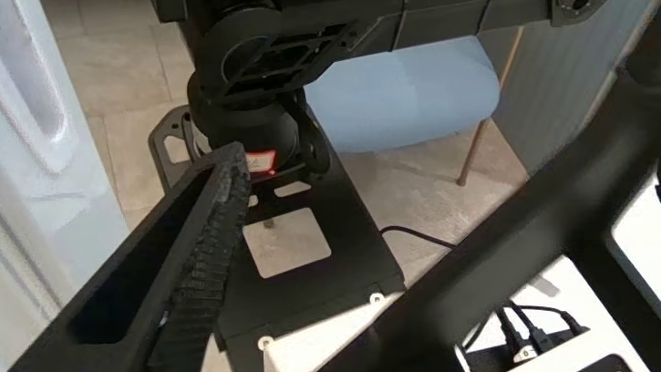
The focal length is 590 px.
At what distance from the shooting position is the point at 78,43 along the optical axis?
74.28 inches

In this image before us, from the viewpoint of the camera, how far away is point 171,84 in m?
1.823

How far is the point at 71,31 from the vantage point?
6.274 ft

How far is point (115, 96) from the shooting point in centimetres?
177.9

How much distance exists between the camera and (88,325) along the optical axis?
0.086m

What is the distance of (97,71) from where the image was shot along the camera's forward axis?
1828mm

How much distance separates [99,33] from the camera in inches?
75.74
